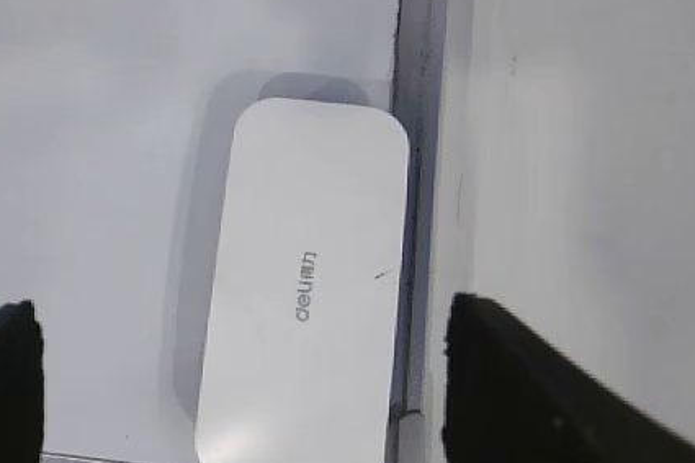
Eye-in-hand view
### Is the closest approach of the TCP's axis to the eraser located at column 304, row 298 within 3 centimetres?
A: No
B: Yes
A

### Give me the range from the camera to the eraser located at column 304, row 298.
A: 43 centimetres
B: 26 centimetres
B

